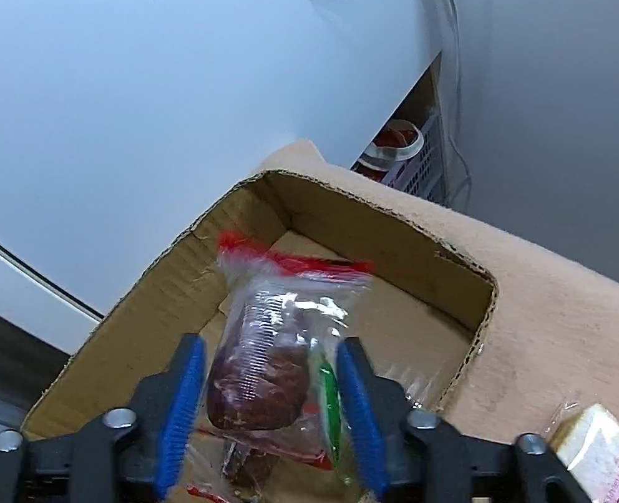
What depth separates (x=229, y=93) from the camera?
0.306 m

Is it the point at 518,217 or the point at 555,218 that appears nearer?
the point at 555,218

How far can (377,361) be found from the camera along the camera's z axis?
0.207 m

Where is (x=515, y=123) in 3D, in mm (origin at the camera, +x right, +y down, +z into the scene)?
(377, -226, 593)

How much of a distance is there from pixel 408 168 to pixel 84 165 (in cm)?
57.4

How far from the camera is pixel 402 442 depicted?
0.071 m

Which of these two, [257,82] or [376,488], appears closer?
[376,488]

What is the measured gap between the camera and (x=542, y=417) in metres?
0.162

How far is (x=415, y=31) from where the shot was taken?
0.491 meters

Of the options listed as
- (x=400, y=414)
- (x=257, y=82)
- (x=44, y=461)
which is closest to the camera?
(x=44, y=461)

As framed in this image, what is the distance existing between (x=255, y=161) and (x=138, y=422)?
12.48 inches

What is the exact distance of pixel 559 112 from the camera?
0.502 m

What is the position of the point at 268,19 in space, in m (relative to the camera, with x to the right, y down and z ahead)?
(-0.032, -0.211, 0.301)

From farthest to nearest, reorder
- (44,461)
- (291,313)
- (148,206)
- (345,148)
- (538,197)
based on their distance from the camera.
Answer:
(538,197) → (345,148) → (148,206) → (291,313) → (44,461)

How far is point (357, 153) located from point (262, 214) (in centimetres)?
27.1

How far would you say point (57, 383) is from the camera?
19.5 centimetres

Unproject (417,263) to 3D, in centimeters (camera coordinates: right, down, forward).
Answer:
(5.6, 0.6, 19.3)

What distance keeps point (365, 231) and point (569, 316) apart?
0.134 meters

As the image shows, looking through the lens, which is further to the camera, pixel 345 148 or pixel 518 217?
pixel 518 217

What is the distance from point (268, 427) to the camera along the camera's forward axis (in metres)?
0.103

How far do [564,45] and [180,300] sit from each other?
23.18 inches

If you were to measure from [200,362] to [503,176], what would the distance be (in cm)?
78.0

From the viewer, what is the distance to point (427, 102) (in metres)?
0.669
